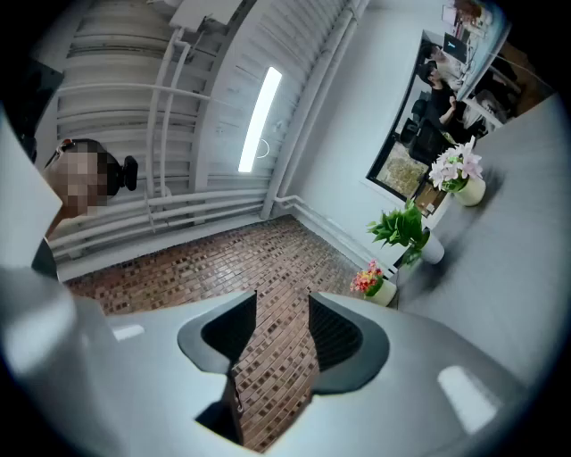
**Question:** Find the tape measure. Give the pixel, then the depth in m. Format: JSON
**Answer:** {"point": null, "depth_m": null}

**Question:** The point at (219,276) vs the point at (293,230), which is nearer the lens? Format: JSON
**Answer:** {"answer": "point at (219,276)"}

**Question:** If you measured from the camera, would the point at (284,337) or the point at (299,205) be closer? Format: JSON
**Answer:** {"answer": "point at (284,337)"}

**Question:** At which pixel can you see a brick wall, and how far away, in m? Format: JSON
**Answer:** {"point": [268, 269], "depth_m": 1.66}

